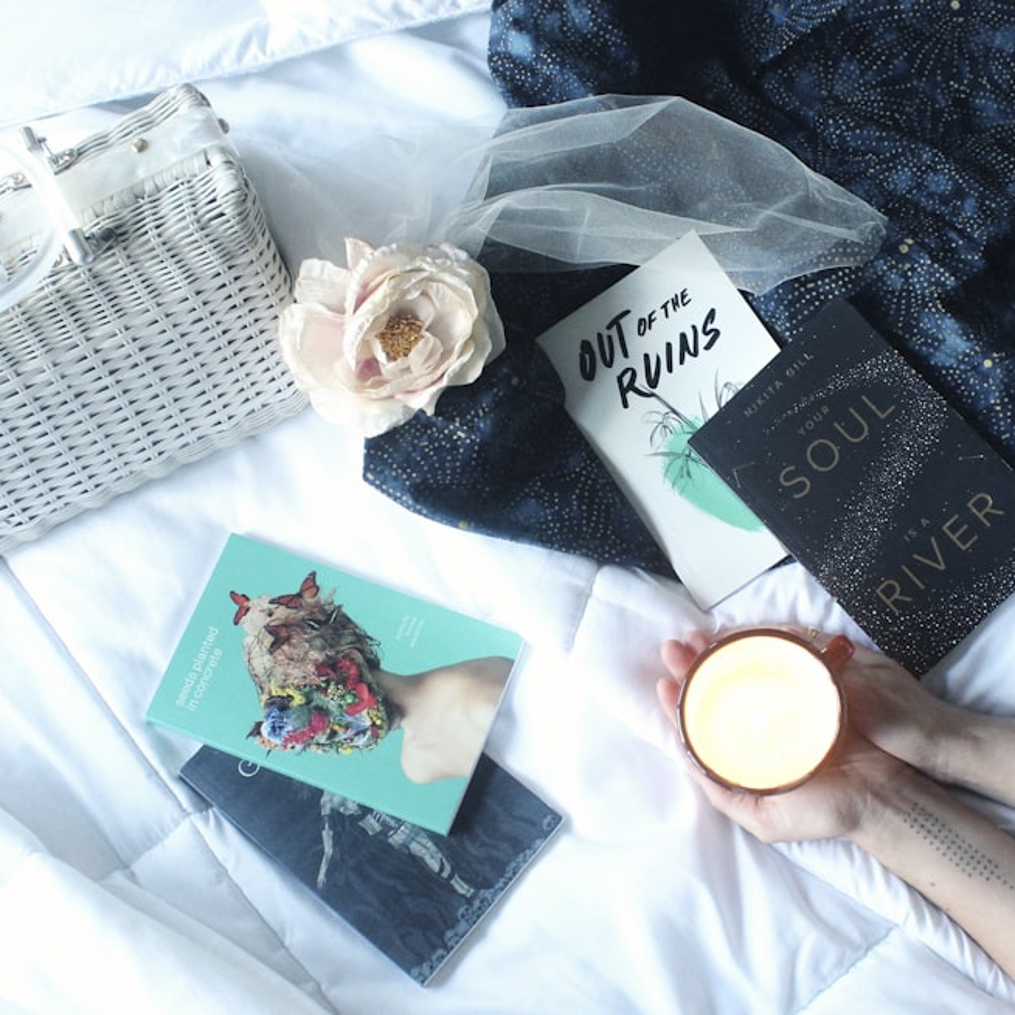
[request] How long is the sheer white tulle fabric at pixel <593, 193> physically? A rough figure will do.
[reply] Estimated 363 mm.
[request] Judging by the image, how wide do you think the teal book cover is? A rough figure will do.
[reply] Something like 137 mm.
[request] Whats the length of the teal book cover
A rough figure will do.
[reply] Estimated 208 mm.
